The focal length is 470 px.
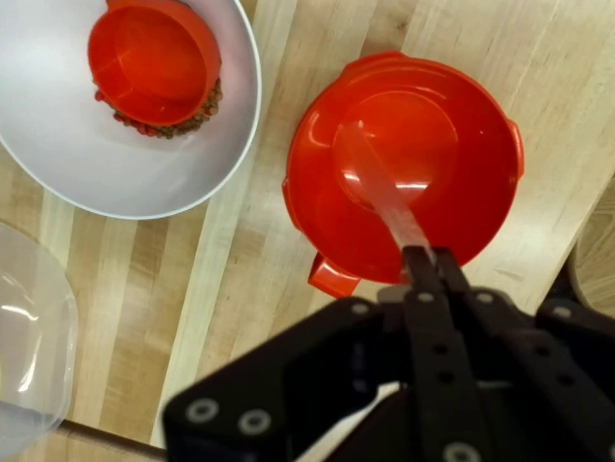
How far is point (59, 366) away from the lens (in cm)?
45.8

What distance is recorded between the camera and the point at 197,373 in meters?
0.448

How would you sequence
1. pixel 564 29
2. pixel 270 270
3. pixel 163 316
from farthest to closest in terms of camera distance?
1. pixel 163 316
2. pixel 270 270
3. pixel 564 29

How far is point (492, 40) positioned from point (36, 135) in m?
0.313

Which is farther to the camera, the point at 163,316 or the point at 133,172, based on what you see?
the point at 163,316

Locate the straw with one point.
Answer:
(385, 194)

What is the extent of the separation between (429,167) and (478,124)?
53 mm

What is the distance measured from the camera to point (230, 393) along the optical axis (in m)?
0.091

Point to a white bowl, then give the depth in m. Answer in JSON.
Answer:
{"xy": [45, 122], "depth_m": 0.331}

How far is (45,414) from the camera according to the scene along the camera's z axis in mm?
479

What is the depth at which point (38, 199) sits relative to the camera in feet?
1.338

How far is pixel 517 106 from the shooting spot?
12.94 inches

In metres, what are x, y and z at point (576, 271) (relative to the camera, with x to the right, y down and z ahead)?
(0.404, 0.060, 0.674)

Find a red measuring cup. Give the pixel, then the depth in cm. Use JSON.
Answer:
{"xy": [155, 58], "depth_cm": 32.2}

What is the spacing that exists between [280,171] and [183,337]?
182 millimetres

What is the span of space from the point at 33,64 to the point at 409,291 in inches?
12.18

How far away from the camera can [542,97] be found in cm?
32.3

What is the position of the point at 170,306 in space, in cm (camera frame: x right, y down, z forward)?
(-12.0, 6.6, 42.6)

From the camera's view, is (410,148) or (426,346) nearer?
(426,346)

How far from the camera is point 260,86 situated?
0.910ft
